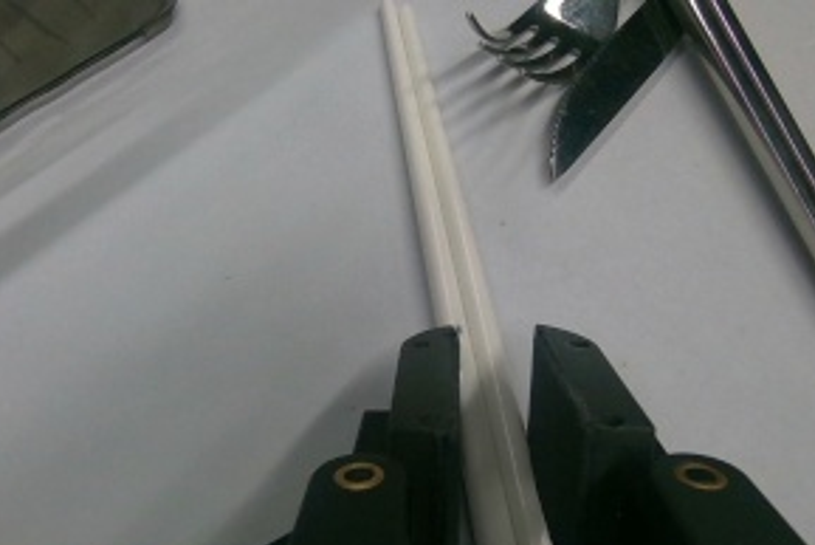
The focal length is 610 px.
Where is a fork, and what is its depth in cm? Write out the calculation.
Position in the image: (551, 40)
Opposite edges: (483, 42), (602, 42)
Size in the image = 602 − 483 = 119 px
Actual size ≈ 3.1 cm
Depth = focal length × actual size ÷ size in the image = 610 × 3.1 ÷ 119 = 15.9 cm
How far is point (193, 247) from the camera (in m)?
0.125
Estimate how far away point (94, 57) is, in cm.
14.0
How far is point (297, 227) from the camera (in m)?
0.130
